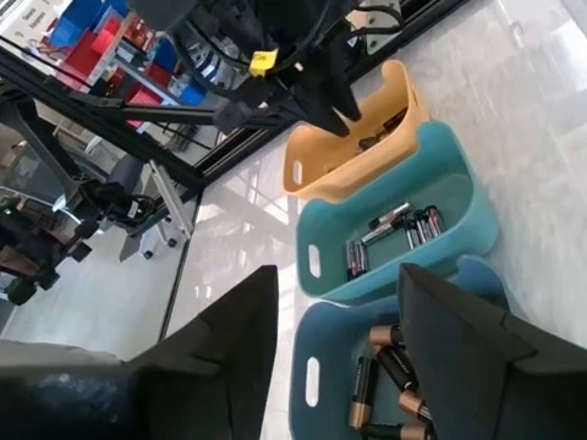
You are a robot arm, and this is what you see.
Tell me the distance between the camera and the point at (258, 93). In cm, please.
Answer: 30.5 centimetres
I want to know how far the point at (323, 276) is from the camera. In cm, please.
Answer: 34.5 centimetres
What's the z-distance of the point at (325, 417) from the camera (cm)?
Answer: 27.4 centimetres
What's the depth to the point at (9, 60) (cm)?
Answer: 57.0 centimetres
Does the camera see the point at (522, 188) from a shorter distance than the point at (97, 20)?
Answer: Yes
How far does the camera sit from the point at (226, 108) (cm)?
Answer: 31.6 centimetres
